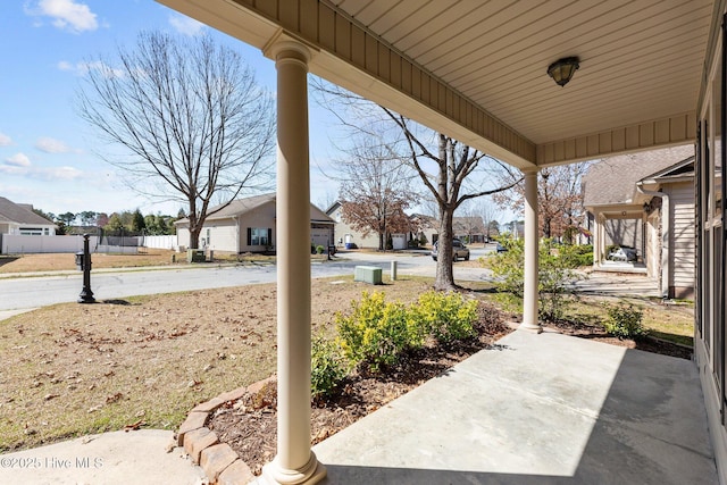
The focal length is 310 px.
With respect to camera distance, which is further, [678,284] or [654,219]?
[654,219]

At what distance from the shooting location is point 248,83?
1644 centimetres

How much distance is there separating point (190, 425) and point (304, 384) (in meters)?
1.23

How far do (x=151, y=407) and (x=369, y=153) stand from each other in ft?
31.5

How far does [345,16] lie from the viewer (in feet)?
7.30

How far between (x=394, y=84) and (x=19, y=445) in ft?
13.6

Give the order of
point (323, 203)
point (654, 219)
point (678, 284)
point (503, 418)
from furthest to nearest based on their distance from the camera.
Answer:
point (323, 203), point (654, 219), point (678, 284), point (503, 418)

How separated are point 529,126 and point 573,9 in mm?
2317

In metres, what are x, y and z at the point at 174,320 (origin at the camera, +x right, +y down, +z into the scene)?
(-3.60, 1.49, 5.90)

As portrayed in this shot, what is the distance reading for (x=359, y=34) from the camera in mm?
2355

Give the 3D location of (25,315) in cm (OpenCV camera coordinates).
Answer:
(-661, 142, 605)

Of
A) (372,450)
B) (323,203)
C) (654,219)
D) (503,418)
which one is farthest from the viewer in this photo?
(323,203)

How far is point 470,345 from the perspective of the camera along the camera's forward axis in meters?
4.51

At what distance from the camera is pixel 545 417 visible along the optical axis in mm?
2709

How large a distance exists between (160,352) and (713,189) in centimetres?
622

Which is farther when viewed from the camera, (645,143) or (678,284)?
(678,284)

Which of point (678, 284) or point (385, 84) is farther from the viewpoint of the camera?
point (678, 284)

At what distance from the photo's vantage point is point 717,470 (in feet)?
6.79

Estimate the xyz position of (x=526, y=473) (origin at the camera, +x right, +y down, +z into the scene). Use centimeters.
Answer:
(108, 153, 206)

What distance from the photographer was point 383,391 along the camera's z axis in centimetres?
315

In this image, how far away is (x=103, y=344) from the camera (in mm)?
4609

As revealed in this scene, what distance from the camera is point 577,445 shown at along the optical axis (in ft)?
7.70

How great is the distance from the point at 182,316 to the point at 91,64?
14452 mm
